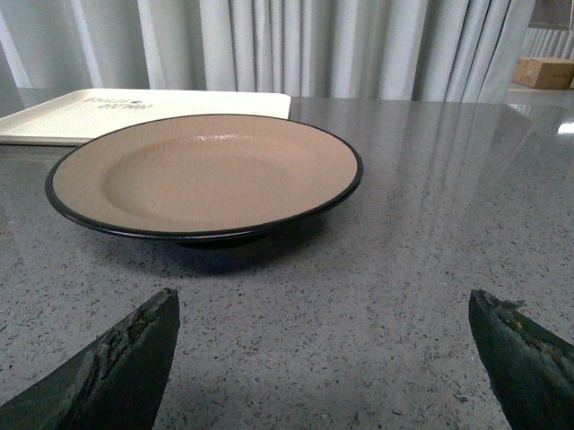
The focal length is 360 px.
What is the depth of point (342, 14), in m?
0.622
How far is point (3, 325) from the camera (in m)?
0.187
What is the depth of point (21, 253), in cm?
24.3
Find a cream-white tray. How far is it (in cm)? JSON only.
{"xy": [81, 116], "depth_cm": 54.4}
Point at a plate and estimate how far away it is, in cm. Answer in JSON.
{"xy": [198, 178], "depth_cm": 30.2}
